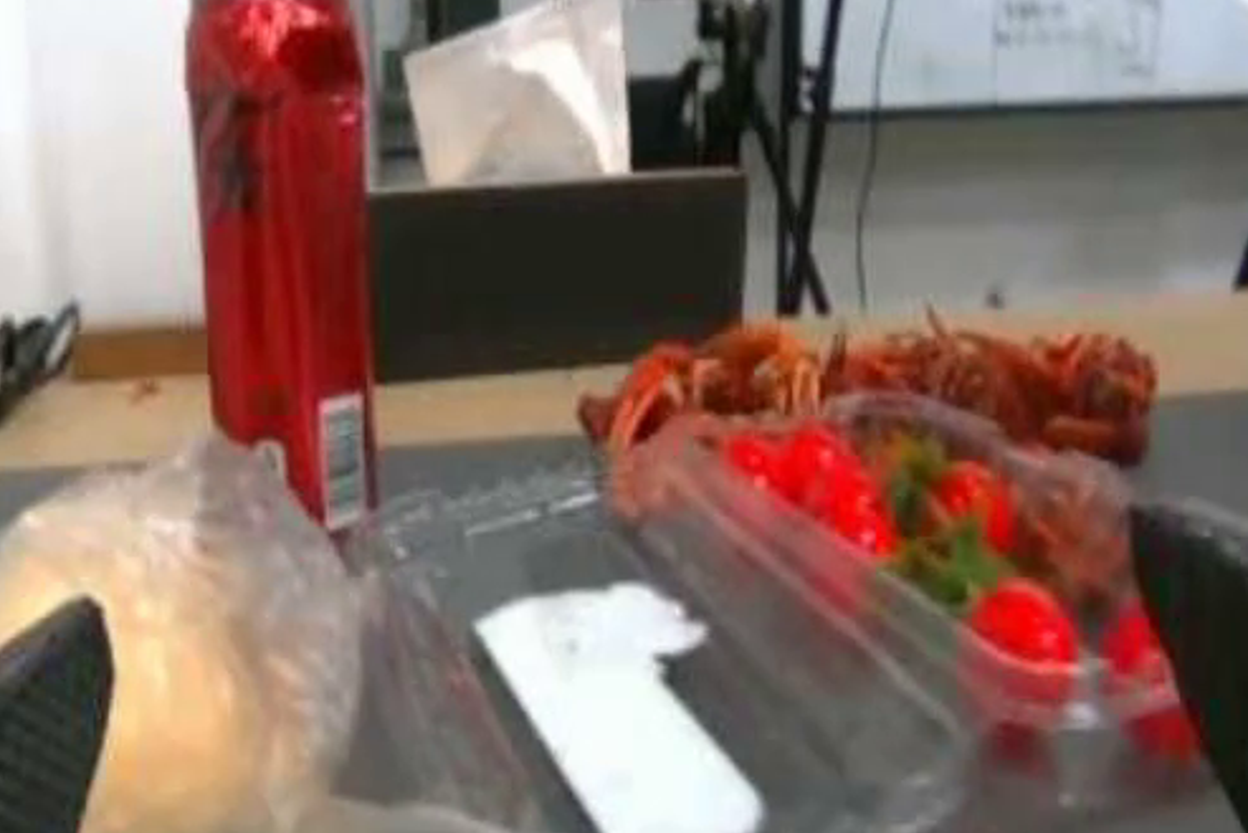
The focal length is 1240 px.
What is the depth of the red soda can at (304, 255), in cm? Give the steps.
Actual size ≈ 5.2 cm
Edge pixels: (203, 259), (365, 254)
Size in pixels = √((365 - 203)² + (259 - 254)²) = 162 px
Depth = focal length · actual size / size in pixels = 1240 · 5.2 / 162 = 39.8 cm
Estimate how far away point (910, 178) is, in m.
2.741
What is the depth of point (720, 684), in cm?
31.0
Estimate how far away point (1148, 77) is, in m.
2.552
